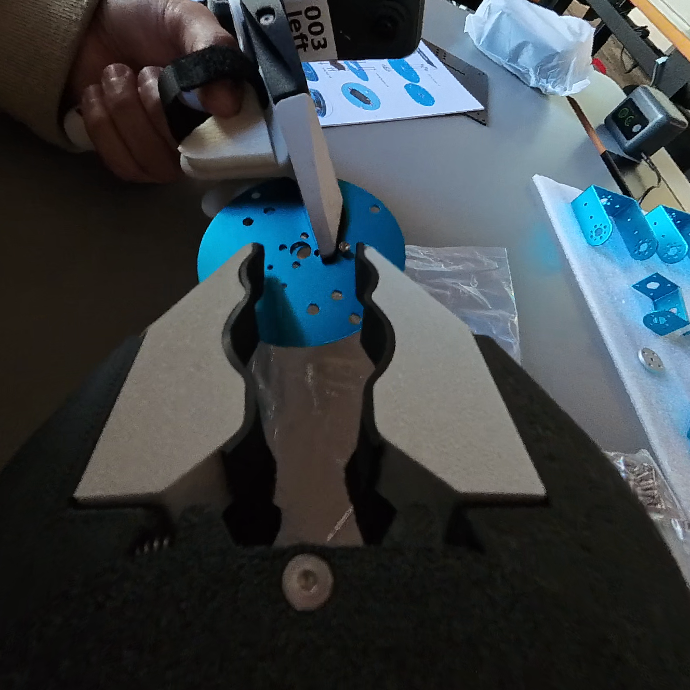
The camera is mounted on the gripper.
deeper object, the round blue metal disc at (302, 296) vs the grey table at (453, 172)	The grey table
farther of point (235, 104) and the white foam sheet at (664, 400)	The white foam sheet at (664, 400)
point (8, 490) depth value	0.063 m
distance from the grey table at (453, 172) to the round blue metal disc at (302, 296)	0.289 m
real distance the empty bag at (465, 280) to the white foam sheet at (664, 400)	0.174 m
proximity winner the empty bag at (465, 280) vs point (650, 315)	The empty bag at (465, 280)
est. distance point (8, 490) to point (235, 104)	0.155 m
camera-to-point (633, 253) distance	0.414 m
